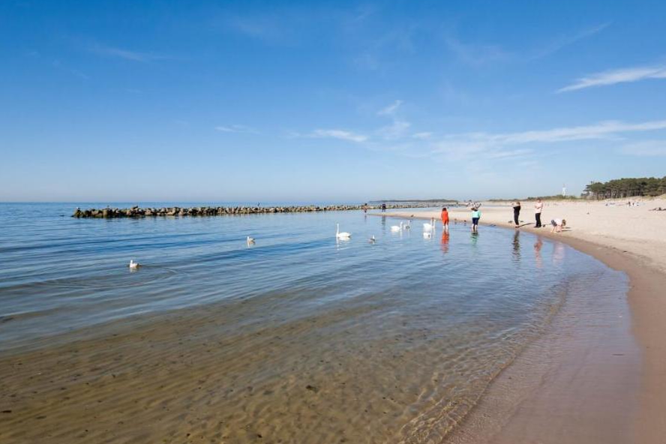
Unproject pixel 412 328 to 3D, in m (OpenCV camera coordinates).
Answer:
(1.91, 2.63, 9.65)

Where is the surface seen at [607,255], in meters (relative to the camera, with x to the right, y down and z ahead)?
(14.70, 1.87, 21.95)

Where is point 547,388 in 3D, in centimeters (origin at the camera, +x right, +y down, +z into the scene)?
(348, 273, 655)

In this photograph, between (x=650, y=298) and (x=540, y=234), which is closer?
(x=650, y=298)

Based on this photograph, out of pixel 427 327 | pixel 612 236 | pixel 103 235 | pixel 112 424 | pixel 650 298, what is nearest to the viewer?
pixel 112 424

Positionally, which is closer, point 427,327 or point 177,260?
point 427,327

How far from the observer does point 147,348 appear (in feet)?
26.7

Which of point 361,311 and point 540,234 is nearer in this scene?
point 361,311

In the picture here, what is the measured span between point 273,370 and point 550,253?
71.1 ft

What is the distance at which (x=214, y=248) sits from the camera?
84.3 ft

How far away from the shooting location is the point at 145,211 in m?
72.5

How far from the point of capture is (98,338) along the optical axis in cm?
870

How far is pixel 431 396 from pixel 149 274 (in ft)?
45.4

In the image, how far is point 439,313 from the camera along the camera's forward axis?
35.7 ft

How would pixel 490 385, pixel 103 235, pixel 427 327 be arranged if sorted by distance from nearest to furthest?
pixel 490 385, pixel 427 327, pixel 103 235

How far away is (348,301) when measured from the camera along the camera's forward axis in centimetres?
1237

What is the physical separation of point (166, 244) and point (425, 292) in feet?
69.2

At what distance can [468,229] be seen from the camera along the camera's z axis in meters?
43.0

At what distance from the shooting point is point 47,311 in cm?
1072

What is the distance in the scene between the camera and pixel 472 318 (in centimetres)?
1050

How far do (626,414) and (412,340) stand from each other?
3.94 m

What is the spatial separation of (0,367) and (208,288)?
7.10m

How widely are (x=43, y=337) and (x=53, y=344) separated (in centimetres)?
68
